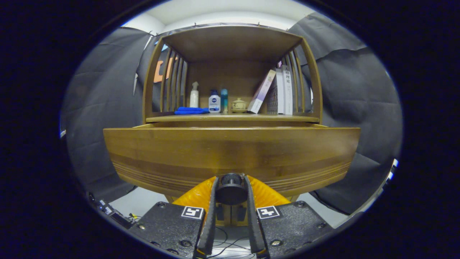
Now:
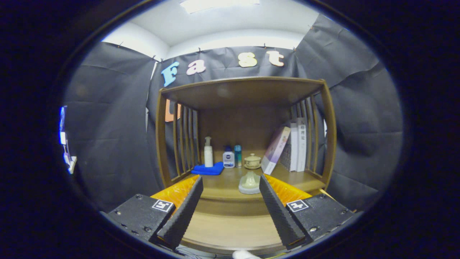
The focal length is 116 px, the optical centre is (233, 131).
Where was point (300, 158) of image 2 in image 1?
[287, 100]
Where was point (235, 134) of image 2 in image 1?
[222, 84]
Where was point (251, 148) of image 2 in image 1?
[237, 95]
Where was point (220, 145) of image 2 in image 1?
[207, 90]
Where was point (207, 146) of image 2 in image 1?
[193, 91]
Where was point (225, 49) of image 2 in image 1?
[220, 23]
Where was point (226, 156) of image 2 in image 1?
[212, 100]
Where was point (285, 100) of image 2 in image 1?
[270, 53]
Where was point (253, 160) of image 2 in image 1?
[239, 102]
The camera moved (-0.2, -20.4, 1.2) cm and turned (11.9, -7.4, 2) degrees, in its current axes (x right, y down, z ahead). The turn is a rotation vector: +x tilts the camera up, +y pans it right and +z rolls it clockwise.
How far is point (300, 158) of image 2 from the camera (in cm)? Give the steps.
Match in image 1: (287, 100)
Lens distortion: too large to triangulate
Estimated depth ≈ 42.2 cm
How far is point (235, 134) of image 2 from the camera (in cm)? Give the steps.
Match in image 1: (222, 84)
Lens distortion: too large to triangulate
Estimated depth ≈ 63.5 cm
